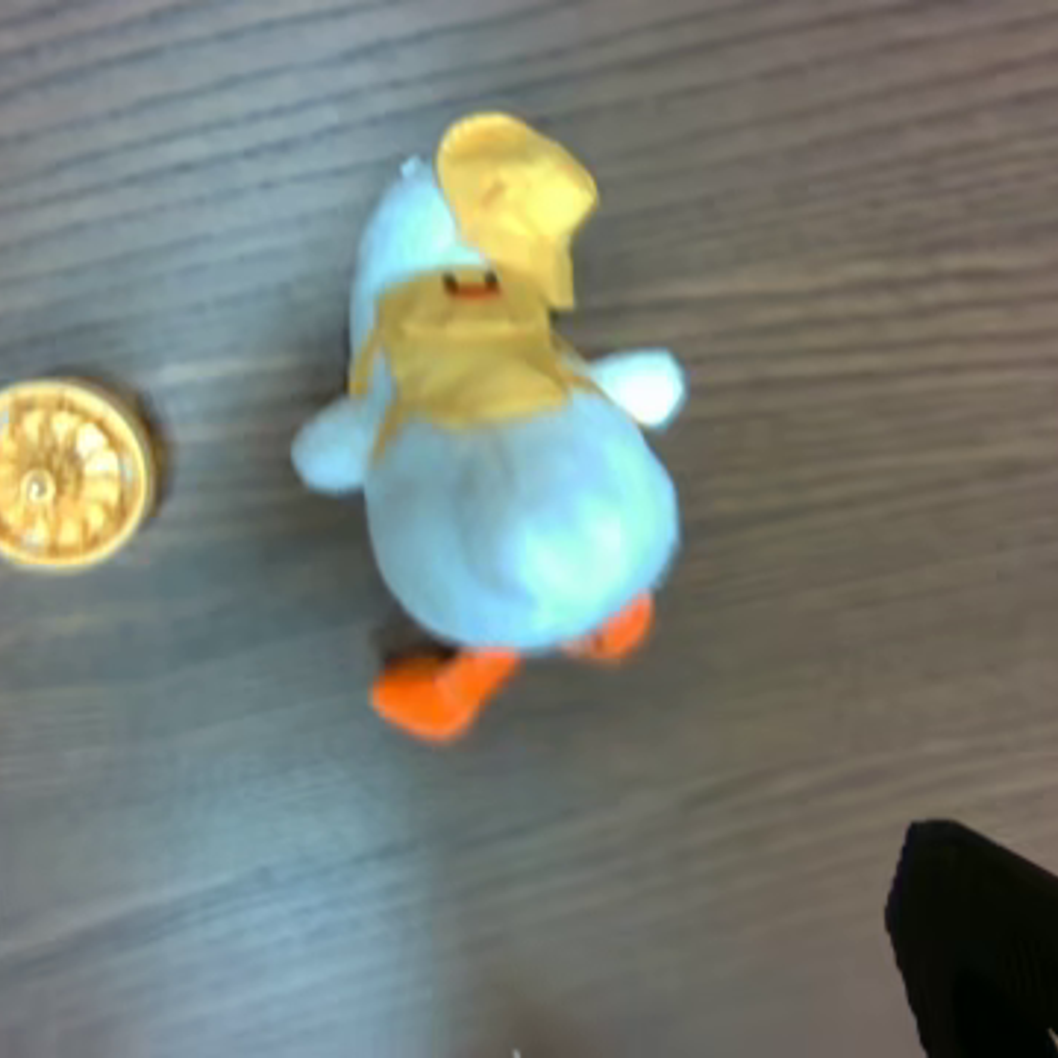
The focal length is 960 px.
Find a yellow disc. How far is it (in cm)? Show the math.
Location: (57, 465)
Endpoints: (54, 380), (54, 571)
Size in the image = 571 - 380 = 191 px
True size ~ 5.1 cm
Distance from the camera = focal length * true size / size in the image = 960 * 5.1 / 191 = 25.6 cm
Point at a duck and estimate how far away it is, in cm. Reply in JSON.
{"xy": [480, 436], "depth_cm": 21.4}
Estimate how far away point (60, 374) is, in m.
0.267
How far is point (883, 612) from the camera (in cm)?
30.9
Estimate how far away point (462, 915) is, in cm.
31.9
